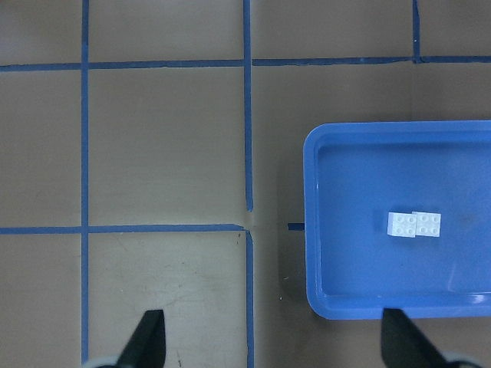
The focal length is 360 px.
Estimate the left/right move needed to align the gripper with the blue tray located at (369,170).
I need to move sideways to line up with the blue tray located at (369,170), and the move is 16.1 centimeters to the right.

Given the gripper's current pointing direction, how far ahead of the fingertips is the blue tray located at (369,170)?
In the gripper's forward direction, the gap from the tips to the blue tray located at (369,170) measures 36.4 centimeters.

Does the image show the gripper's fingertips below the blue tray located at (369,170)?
Yes.

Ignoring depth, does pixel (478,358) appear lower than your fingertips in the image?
Yes.

